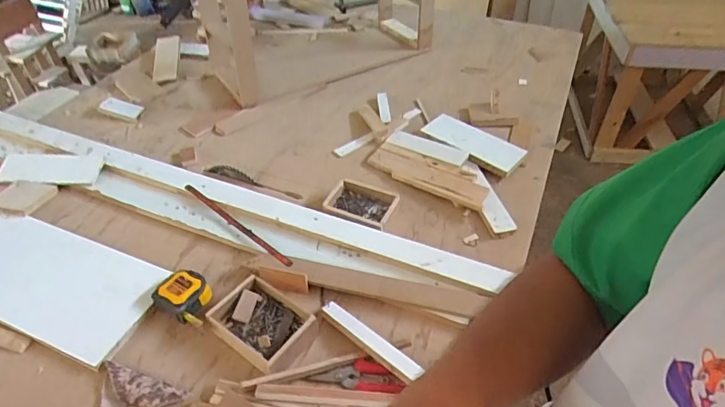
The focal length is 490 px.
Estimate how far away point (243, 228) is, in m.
0.916
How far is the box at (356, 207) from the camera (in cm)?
96.9
